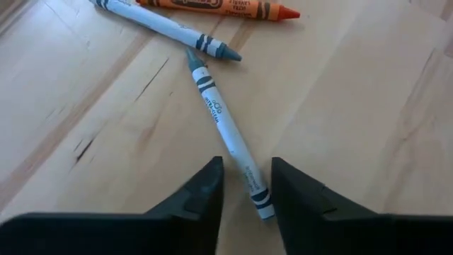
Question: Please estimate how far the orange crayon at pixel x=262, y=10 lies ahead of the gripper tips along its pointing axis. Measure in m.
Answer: Something like 0.022 m.

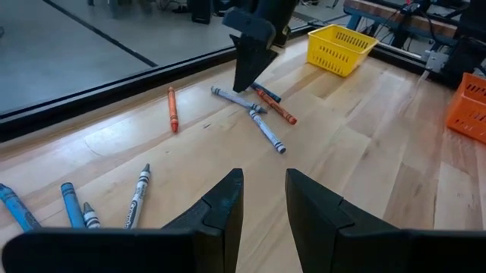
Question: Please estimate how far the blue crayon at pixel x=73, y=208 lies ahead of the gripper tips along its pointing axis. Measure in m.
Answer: Something like 0.059 m.

